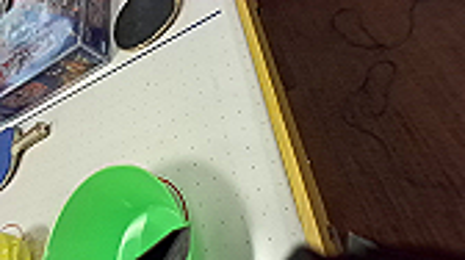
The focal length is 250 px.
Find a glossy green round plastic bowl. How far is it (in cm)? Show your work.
Position in the image: (123, 211)
Endpoints: (62, 212), (181, 212)
Size in the image = 181 - 62 = 119 px
True size ~ 13.7 cm
Depth = focal length * true size / size in the image = 250 * 13.7 / 119 = 28.8 cm
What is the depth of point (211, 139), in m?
0.319
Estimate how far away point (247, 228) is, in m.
0.264
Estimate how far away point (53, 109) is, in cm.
50.8
